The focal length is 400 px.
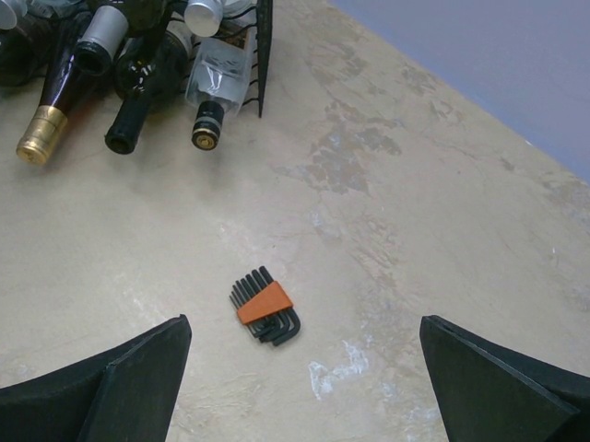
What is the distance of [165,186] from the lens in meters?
0.46

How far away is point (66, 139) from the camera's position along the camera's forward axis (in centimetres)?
49.1

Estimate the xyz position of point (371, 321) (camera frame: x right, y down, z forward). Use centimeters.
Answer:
(7.5, 9.9, 38.9)

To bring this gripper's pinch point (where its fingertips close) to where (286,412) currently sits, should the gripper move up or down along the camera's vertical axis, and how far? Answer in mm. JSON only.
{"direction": "down", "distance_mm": 125}

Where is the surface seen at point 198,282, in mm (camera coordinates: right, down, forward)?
(-94, 61, 398)

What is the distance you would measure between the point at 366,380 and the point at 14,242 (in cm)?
36.9

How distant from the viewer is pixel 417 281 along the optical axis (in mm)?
419

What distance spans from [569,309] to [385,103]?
0.36 metres

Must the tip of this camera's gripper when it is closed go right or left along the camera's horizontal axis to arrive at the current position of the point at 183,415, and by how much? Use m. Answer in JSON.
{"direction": "left", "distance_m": 0.095}

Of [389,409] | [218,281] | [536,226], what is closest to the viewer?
[389,409]

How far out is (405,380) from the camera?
0.36 metres

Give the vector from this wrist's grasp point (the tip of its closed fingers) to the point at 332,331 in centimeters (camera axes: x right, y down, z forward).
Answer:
(3.2, 6.8, 23.4)

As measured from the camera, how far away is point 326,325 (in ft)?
1.26

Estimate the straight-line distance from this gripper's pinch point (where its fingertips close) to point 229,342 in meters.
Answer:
0.24

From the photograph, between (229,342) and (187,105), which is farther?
(187,105)

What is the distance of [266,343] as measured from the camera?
14.50 inches

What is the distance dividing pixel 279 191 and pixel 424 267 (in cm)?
18.6

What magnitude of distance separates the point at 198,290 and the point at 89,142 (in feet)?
0.80

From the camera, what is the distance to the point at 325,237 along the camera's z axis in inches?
17.39

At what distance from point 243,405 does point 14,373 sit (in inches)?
7.59

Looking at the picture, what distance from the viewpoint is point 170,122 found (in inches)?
20.61

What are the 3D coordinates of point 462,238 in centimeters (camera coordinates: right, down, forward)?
(19.5, 2.0, 45.7)

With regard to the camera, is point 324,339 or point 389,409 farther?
point 324,339

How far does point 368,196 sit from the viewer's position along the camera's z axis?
48.0cm

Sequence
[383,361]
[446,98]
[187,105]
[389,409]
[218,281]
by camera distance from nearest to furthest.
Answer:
[389,409] → [383,361] → [218,281] → [187,105] → [446,98]

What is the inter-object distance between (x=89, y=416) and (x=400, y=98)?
596mm

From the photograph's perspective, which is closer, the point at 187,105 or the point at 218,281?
the point at 218,281
